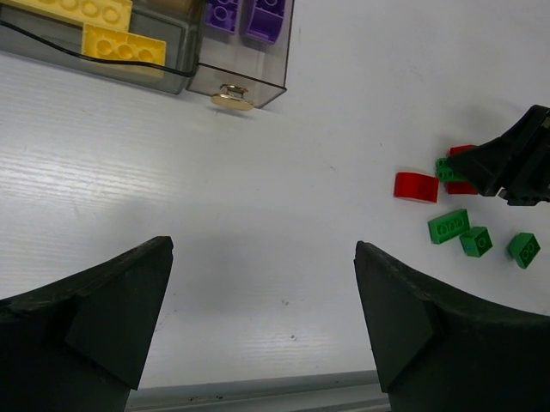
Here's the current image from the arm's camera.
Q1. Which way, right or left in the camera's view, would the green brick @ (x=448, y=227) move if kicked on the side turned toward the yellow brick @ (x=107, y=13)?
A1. Right.

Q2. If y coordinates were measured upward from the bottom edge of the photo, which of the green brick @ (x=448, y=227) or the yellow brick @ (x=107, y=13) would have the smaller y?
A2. The green brick.

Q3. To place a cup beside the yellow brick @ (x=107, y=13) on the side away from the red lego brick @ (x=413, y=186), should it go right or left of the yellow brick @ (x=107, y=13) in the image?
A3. Left.

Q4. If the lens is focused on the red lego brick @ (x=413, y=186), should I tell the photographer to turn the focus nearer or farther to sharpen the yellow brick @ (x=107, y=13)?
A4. Nearer.

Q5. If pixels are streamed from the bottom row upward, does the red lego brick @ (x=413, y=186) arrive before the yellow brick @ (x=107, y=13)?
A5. Yes.

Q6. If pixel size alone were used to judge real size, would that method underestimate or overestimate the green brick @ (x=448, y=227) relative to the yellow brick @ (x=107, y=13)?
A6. Underestimate.

